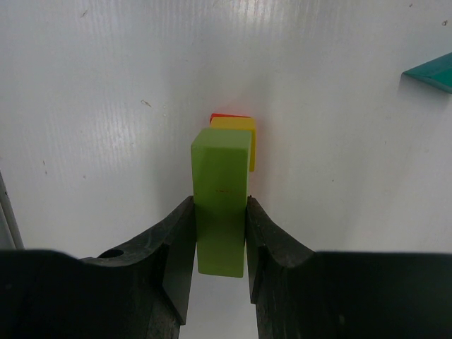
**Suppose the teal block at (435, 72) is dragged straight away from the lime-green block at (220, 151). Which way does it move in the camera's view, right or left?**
right

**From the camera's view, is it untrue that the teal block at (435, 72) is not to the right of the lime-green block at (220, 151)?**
yes

